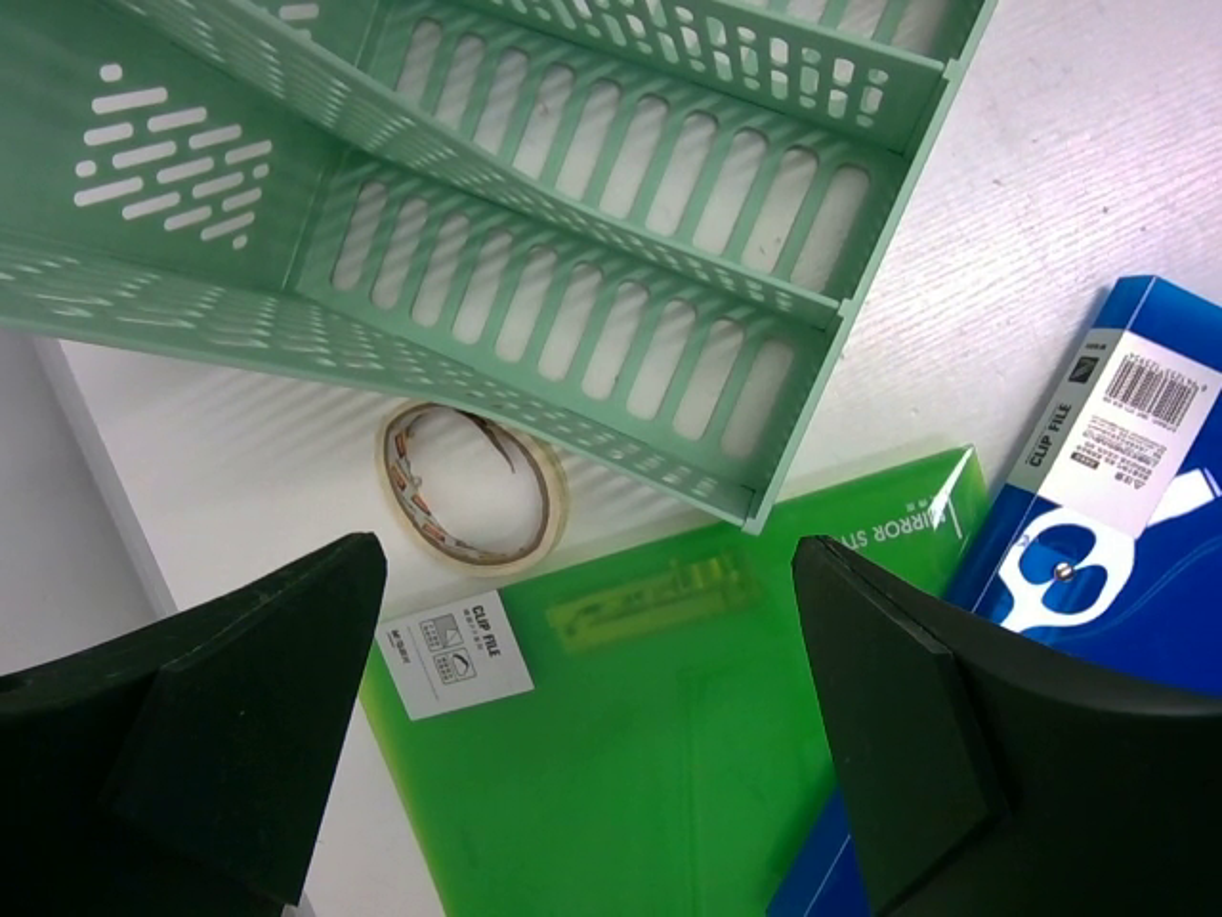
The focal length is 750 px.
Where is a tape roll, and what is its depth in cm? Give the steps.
Pixel: (478, 562)
Opposite edges: (380, 459), (562, 528)
Span in pixels = sqrt((562 - 380)^2 + (528 - 459)^2) = 195 px
Physical span: about 10.0 cm
Distance = focal length * physical span / span in pixels = 750 * 10.0 / 195 = 38.5 cm
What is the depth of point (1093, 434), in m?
0.287
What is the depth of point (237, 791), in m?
0.093
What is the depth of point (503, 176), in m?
0.267
